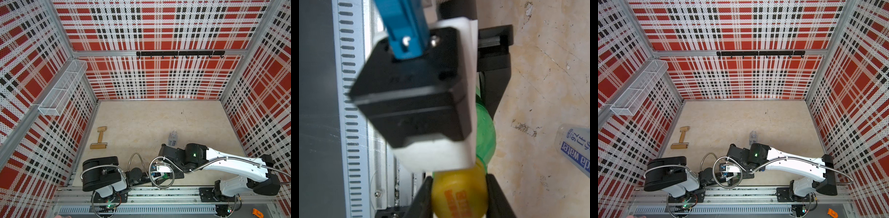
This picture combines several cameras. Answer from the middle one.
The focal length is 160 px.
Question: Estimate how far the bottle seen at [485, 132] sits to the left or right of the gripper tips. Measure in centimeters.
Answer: 1.9 centimeters to the right

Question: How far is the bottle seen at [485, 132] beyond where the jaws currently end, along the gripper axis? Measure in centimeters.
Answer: 4.0 centimeters

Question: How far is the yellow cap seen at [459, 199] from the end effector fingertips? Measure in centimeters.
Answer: 1.8 centimeters

